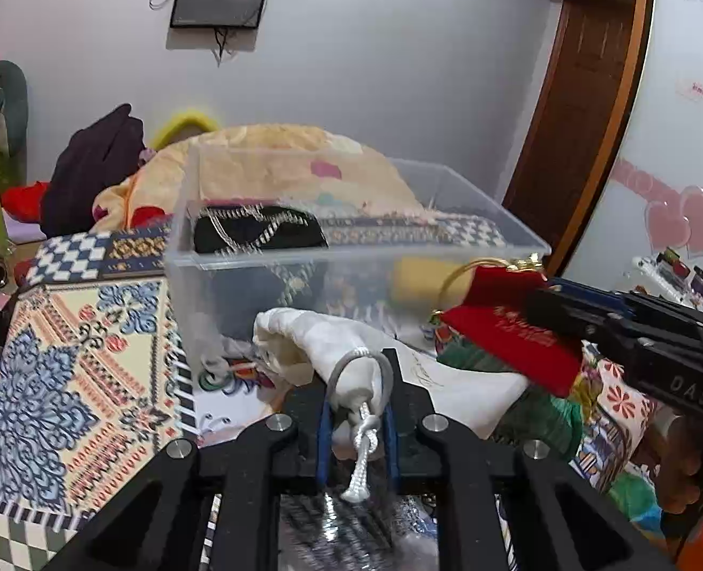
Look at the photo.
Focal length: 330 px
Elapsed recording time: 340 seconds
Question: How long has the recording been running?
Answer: 340 seconds

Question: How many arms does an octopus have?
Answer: Eight arms

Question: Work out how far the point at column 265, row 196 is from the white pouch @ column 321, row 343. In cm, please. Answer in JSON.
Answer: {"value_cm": 20.7}

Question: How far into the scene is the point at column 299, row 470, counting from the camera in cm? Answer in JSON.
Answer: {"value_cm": 6.7}

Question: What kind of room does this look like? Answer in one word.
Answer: Bedroom

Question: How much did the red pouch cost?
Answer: Can't tell from the photo.

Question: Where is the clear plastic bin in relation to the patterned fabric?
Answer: The clear plastic bin is on top of the patterned fabric.

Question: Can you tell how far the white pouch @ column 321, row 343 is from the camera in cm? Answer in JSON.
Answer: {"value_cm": 11.0}

